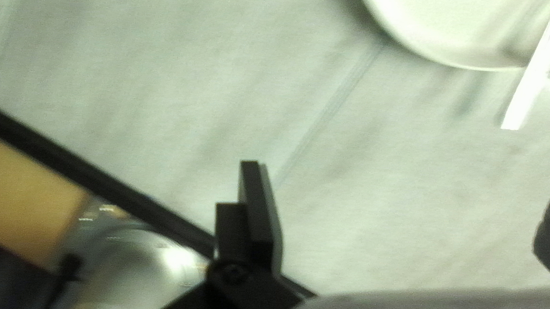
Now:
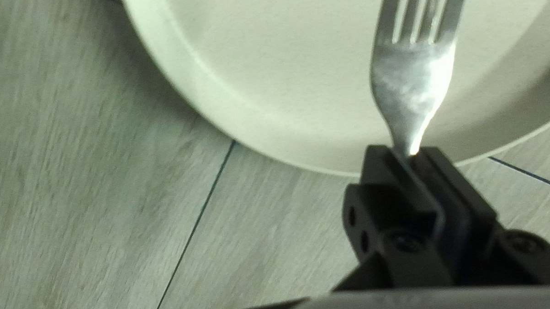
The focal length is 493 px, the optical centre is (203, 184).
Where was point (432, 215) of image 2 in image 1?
on the gripper
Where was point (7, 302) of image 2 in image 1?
[178, 151]
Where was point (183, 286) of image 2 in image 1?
[311, 149]
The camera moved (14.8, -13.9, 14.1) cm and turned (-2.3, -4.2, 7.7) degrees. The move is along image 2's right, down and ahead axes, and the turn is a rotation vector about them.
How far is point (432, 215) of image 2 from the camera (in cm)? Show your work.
In image 1: it moves with the camera, so can't triangulate
Depth by eye ≈ 12.1 cm
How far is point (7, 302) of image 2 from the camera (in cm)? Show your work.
In image 1: (178, 151)
Lens distortion: small
Corrected for the turn = (178, 151) rotated by (2.3, 4.2, -7.7) degrees = (208, 132)
Parallax in x = 208 − 7 = 201 px
Pixels from centre = 208 − 203 = 5 px
Depth = (focal length × move right − pixels from centre × move ahead) ÷ parallax = (493 × 14.8 − 5 × 14.1) ÷ 201 = (7296.4 − 70.5) ÷ 201 = 7225.9 ÷ 201 = 35.9 cm
